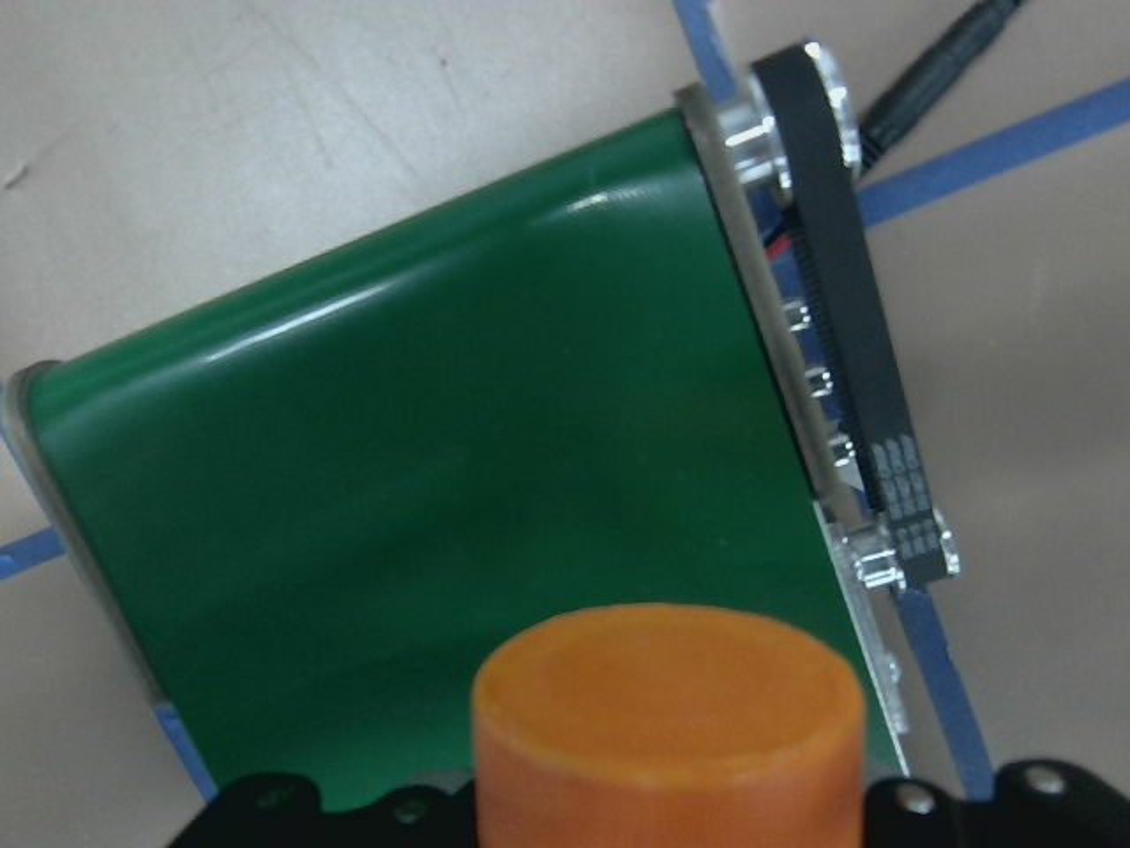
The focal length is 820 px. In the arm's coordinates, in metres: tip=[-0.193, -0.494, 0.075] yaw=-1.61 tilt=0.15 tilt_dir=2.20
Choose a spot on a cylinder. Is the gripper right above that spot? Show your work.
Cylinder: at (657, 725)
Where the gripper would land: (636, 686)
Gap right in the picture ≈ 0.006 m
Gap up in the picture ≈ 0.027 m (as if seen from straight overhead; perspective puts the point's pixel below the landing spot)
Picture right, in the arm's axes = (cos(yaw), sin(yaw)) = (cos(-1.61), sin(-1.61)) = (-0.039, -0.999)
Picture up, in the arm's axes = (-sin(yaw), cos(yaw)) = (0.999, -0.039)
Move = gap right × picture right + gap up × picture up = 0.006 × (-0.039, -0.999) + 0.027 × (0.999, -0.039) = (0.027, -0.007) m
Goal = tip + move = (-0.193, -0.494) + (0.027, -0.007) = (-0.166, -0.501) m
Distance to move = √(0.027² + (-0.007)²) = 0.028 m
Lined up (within 0.02 m)? 0.028 ≥ 0.02, so no
